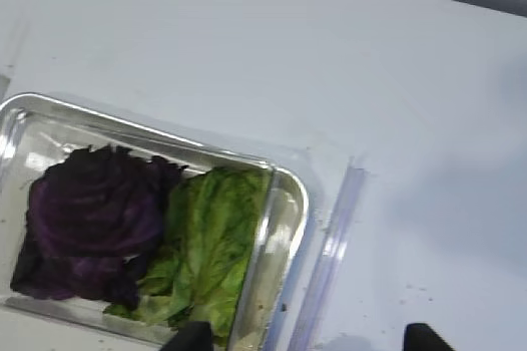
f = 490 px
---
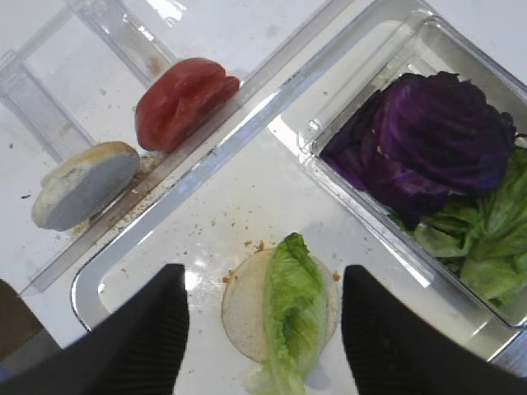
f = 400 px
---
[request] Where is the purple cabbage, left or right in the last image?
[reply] right
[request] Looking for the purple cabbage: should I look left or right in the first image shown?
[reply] left
